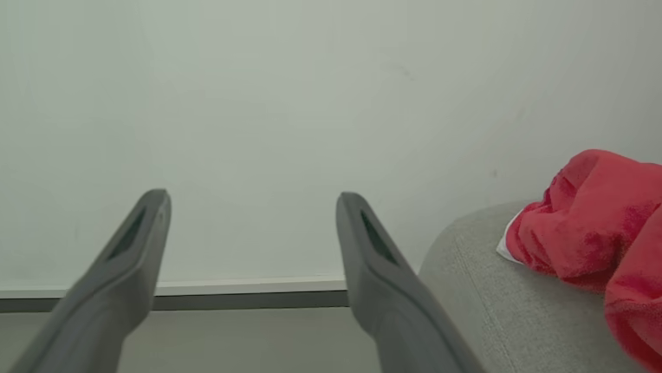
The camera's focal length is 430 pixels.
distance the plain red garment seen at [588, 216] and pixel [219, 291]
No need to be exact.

Best guess: 659 mm.

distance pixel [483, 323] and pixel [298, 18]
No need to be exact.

Best guess: 456 mm.

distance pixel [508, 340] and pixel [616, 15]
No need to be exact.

Best guess: 500 mm.

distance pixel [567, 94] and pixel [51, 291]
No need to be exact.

Best guess: 1002 mm.

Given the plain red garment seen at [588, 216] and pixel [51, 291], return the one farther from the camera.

That would be pixel [51, 291].

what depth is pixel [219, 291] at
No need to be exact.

804 mm, roughly.

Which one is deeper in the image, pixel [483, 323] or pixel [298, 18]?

I'd go with pixel [298, 18].

